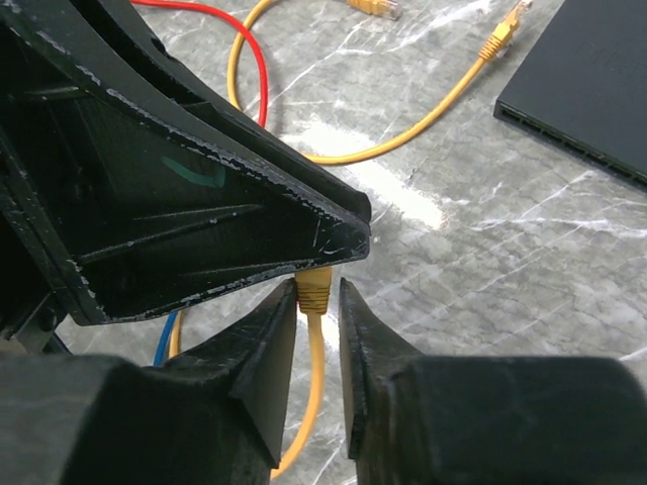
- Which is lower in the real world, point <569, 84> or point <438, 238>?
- Point <438, 238>
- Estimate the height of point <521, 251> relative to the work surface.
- 0.0 cm
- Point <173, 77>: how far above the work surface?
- 20.1 cm
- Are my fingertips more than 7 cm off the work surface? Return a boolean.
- True
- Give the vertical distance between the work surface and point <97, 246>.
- 20.5 cm
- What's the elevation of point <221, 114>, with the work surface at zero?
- 19.2 cm
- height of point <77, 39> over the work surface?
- 22.8 cm
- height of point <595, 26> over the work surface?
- 2.5 cm
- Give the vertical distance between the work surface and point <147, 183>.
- 20.0 cm
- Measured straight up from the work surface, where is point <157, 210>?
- 19.4 cm
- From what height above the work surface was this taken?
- 28.5 cm
